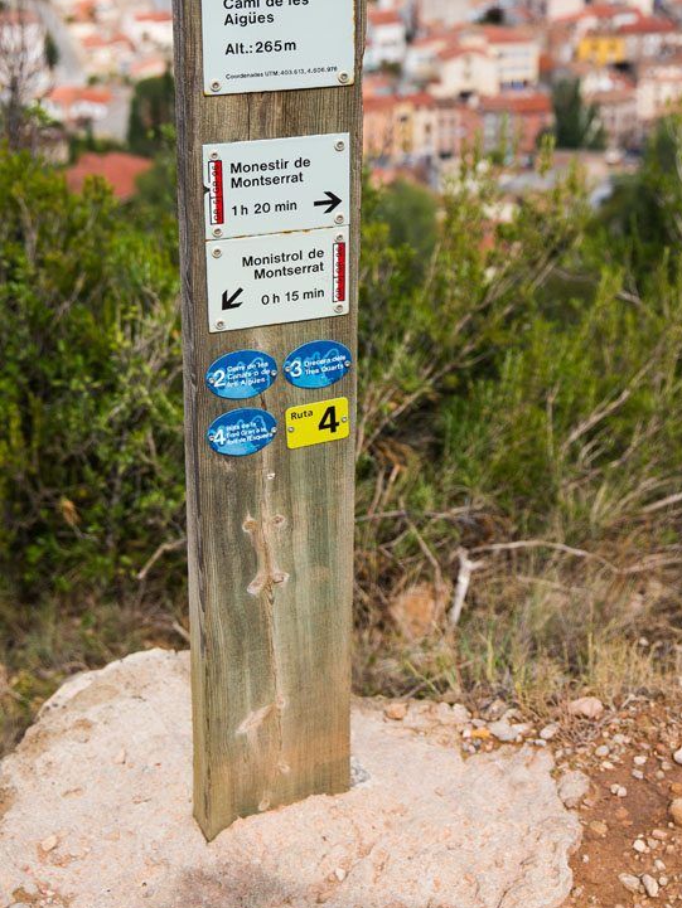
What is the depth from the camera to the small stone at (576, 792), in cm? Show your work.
Edge pixels: (573, 770), (573, 808)
True size across the line of sight ≈ 6.5 cm
Size in pixels = 808 - 770 = 38 px
Focal length ≈ 1280 px
Distance from the camera = focal length * true size / size in pixels = 1280 * 6.5 / 38 = 218.9 cm
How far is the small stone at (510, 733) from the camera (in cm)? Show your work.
Edge pixels: (488, 726), (527, 734)
True size across the line of sight ≈ 7.2 cm
Size in pixels = sqrt((527 - 488)^2 + (734 - 726)^2) = 40 px
Distance from the camera = focal length * true size / size in pixels = 1280 * 7.2 / 40 = 230.4 cm
